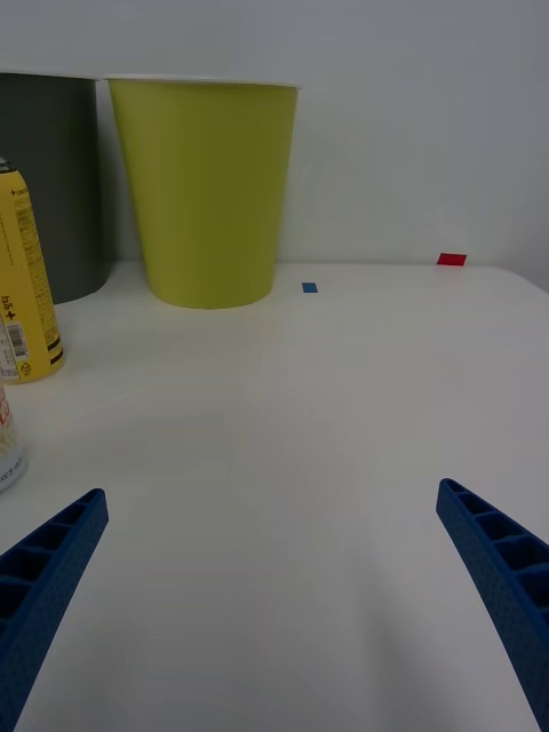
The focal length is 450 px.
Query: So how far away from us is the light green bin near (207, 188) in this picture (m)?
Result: 0.446 meters
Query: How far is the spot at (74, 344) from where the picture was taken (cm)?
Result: 43.7 centimeters
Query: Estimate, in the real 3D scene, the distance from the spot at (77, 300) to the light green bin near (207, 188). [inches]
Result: 8.4 inches
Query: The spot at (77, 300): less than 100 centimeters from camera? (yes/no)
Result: yes
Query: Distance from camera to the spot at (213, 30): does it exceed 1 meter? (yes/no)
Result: no
